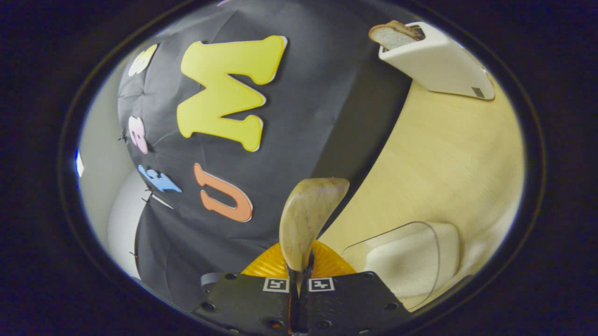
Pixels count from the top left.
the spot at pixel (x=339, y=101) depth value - 31.1 centimetres.
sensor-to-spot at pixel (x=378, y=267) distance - 29.2 centimetres.
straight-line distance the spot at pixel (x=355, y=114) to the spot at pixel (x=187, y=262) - 123.8 centimetres.
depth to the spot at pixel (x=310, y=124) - 36.2 centimetres.
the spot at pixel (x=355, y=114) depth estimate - 33.4 centimetres.
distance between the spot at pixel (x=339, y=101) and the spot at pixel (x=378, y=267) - 47.7 centimetres.
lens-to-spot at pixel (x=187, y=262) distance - 68.6 centimetres.
